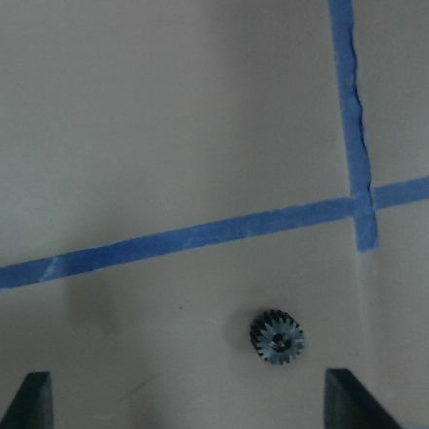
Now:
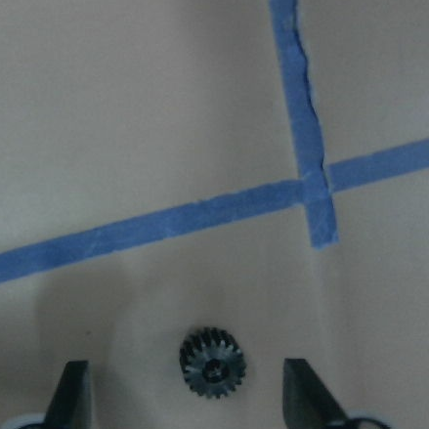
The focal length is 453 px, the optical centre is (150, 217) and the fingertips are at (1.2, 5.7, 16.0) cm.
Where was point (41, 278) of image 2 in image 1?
[149, 263]
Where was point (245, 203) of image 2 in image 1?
[309, 214]
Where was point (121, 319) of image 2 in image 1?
[206, 298]
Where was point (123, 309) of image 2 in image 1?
[209, 290]
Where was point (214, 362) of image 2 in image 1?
[279, 336]
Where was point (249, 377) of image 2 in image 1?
[306, 350]
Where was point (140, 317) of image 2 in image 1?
[221, 298]
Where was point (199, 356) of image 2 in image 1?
[269, 330]
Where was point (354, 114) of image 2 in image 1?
[395, 151]
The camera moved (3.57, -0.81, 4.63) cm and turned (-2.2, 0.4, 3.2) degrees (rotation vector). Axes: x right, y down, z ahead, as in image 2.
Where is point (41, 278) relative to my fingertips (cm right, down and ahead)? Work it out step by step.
In image 1: (149, 263)
Lens distortion: small
Without the rotation = (149, 263) rotated by (2.2, -0.4, -3.2) degrees = (148, 246)
Shift in x = 148 - 41 = 107 px
Pixels from centre = 148 - 150 = -2 px
Depth = (focal length × move right - pixels from centre × move ahead) / shift = (453 × 3.57 - (-2) × 4.63) / 107 = (1617.21 - (-9.26)) / 107 = 1626.47 / 107 = 15.2 cm
Right of the camera = (x - centre x) × depth / focal length = (41 - 150) × 15.2 / 453 = -3.7 cm
Down from the camera = (y - centre y) × depth / focal length = (278 - 217) × 15.2 / 453 = 2.0 cm
Offset = (right, down, depth) - fingertips = (-3.7, 2.0, 15.2) - (1.2, 5.7, 16.0) = (-4.9, -3.7, -0.8) cm
Would the fingertips close on that exact spot? no
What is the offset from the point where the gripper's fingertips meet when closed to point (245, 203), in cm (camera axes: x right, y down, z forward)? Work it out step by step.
In image 1: (309, 214)
Lens distortion: small
Without the rotation = (309, 214) rotated by (2.2, -0.4, -3.2) degrees = (305, 188)
Shift in x = 305 - 245 = 60 px
Pixels from centre = 305 - 150 = 155 px
Depth = (focal length × move right - pixels from centre × move ahead) / shift = (453 × 3.57 - 155 × 4.63) / 60 = (1617.21 - 717.65) / 60 = 899.56 / 60 = 15.0 cm
Right of the camera = (x - centre x) × depth / focal length = (245 - 150) × 15.0 / 453 = 3.1 cm
Down from the camera = (y - centre y) × depth / focal length = (203 - 217) × 15.0 / 453 = -0.5 cm
Offset = (right, down, depth) - fingertips = (3.1, -0.5, 15.0) - (1.2, 5.7, 16.0) = (1.9, -6.2, -1.0) cm
Would the fingertips close on that exact spot? no
